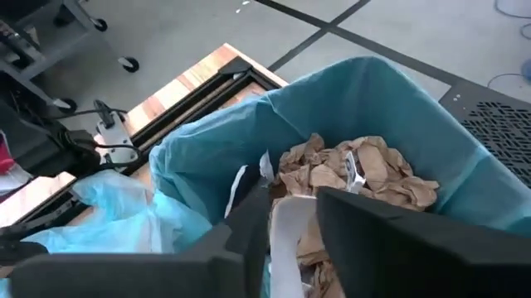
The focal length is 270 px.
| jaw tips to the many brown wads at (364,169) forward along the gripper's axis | 93 millimeters |
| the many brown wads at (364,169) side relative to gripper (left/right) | Right |
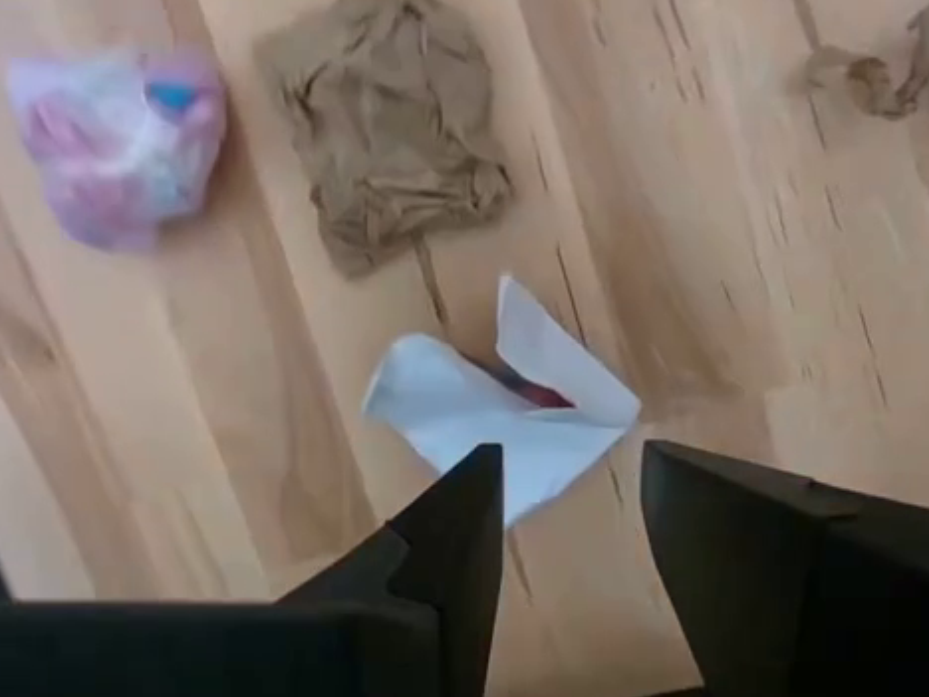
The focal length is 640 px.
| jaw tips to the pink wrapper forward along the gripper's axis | 85 millimeters |
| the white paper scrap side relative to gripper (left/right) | Left |
